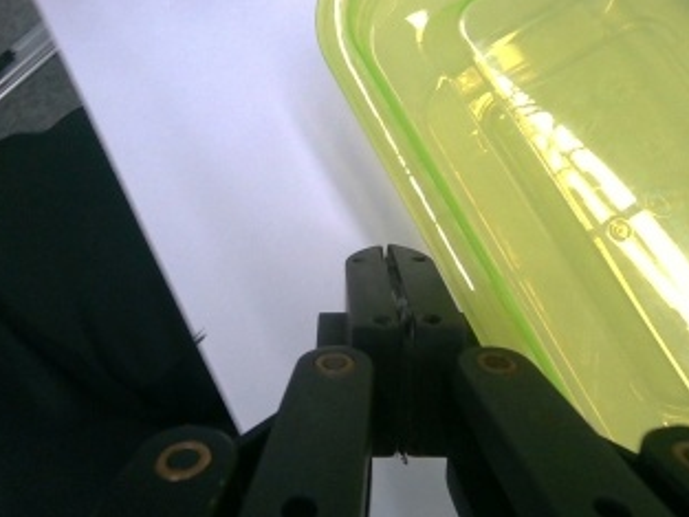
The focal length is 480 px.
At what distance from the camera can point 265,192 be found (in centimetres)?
15.4

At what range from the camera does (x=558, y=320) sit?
0.111 m

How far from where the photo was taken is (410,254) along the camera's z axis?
0.107 meters

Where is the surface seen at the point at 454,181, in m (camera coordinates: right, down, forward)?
(0.029, -0.020, 0.127)

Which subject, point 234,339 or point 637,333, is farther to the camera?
point 234,339

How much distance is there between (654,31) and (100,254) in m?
0.270

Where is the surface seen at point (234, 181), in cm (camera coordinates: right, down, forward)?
(-3.6, -2.5, 15.8)

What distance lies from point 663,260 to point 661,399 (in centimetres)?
3.6

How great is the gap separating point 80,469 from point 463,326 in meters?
0.244

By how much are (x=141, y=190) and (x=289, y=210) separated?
0.184ft

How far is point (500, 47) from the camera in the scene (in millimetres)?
131

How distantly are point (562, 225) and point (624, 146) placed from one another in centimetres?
3.6

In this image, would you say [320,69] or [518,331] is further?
[320,69]

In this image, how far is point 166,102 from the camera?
169mm

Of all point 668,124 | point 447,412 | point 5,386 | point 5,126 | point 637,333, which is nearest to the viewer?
point 447,412

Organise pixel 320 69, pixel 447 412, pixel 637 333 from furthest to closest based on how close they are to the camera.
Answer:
pixel 320 69 → pixel 637 333 → pixel 447 412

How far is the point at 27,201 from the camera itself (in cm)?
28.0

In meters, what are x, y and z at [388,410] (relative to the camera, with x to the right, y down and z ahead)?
(0.007, 0.025, 0.078)

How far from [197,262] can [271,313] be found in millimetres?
32

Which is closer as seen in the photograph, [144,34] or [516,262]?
[516,262]

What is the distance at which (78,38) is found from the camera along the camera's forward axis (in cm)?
18.3

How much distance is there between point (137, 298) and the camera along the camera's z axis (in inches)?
10.54

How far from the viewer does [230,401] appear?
14.7cm
